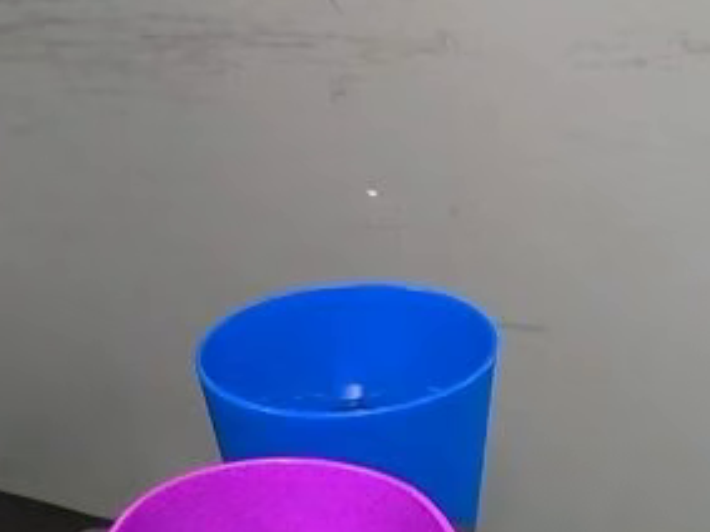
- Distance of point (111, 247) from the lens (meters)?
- 0.742 meters
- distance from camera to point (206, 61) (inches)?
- 25.2 inches
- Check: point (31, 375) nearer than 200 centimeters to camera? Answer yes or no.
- yes
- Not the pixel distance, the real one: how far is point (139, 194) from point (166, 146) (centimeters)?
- 4.8 centimeters
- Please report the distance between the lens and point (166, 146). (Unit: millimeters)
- 683 millimeters
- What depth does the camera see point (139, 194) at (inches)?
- 27.9 inches
